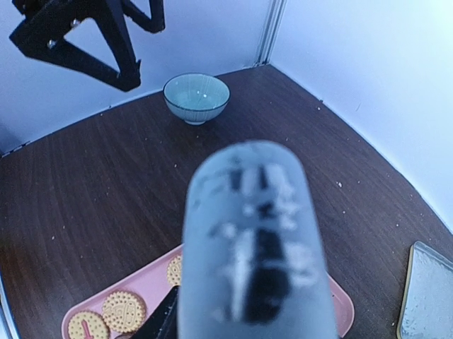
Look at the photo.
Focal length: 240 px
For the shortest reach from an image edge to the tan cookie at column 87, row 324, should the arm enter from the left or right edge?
left
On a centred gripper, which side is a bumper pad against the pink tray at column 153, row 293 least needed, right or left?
right
